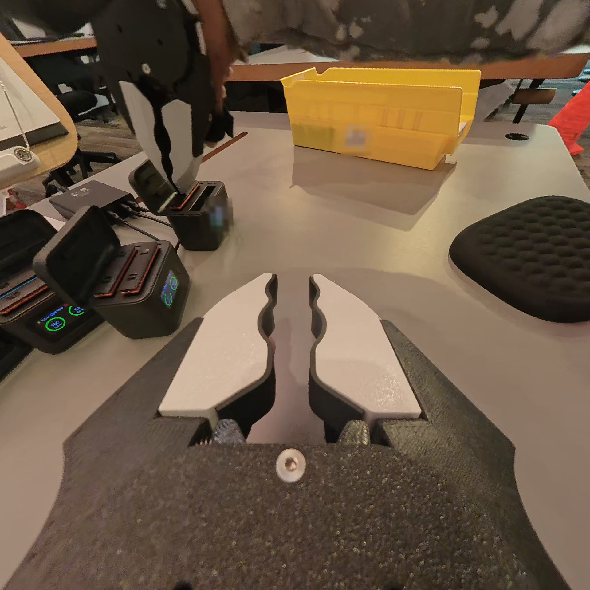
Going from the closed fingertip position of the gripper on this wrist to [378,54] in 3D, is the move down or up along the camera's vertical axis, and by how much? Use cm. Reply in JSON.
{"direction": "up", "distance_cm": 20.0}

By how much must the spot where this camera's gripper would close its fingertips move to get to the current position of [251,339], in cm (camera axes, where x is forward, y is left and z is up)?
(-6.0, 1.4, -2.5)

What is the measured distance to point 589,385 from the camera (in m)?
0.168

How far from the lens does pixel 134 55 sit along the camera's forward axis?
17.9cm

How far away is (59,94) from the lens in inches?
70.15

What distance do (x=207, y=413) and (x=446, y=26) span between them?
0.302 m

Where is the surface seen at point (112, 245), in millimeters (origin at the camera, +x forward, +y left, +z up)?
(223, 164, 45)

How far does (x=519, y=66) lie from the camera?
43.0 centimetres

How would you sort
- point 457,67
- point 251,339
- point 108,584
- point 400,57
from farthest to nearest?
point 457,67 > point 400,57 > point 251,339 > point 108,584

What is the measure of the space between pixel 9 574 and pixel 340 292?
0.223m

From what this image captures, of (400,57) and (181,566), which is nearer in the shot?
(181,566)

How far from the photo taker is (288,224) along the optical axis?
317 mm

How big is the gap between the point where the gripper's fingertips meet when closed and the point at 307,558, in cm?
11.7

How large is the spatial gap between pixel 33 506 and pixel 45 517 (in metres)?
0.013

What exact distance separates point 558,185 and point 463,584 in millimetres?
479

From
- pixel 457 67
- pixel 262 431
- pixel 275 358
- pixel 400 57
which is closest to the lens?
pixel 262 431

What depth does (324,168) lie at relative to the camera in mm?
415

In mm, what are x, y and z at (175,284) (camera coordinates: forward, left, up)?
(226, 109, 10)

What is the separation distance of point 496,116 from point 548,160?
3009mm

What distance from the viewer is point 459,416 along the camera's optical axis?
0.062 metres

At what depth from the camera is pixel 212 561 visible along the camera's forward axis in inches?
1.49

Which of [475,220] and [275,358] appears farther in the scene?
[475,220]

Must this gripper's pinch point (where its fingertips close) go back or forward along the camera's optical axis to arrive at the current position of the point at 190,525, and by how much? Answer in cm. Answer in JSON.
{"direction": "back", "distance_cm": 10.2}

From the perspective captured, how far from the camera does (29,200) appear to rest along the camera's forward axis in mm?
1950

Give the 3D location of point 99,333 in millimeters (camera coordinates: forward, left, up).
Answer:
(225, 178, -35)

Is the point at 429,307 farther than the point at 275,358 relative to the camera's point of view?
Yes

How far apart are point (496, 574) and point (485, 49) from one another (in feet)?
1.044
